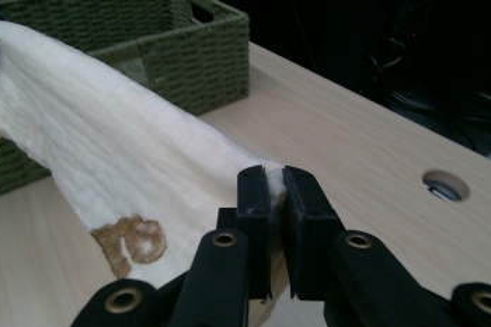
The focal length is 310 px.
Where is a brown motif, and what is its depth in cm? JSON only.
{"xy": [131, 243], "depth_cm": 14.1}
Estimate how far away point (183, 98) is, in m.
0.408
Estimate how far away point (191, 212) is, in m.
0.118
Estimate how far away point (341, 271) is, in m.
0.063
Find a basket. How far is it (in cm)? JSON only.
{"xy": [177, 56], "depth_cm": 37.1}
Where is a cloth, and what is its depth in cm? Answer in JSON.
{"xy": [98, 148], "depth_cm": 13.8}
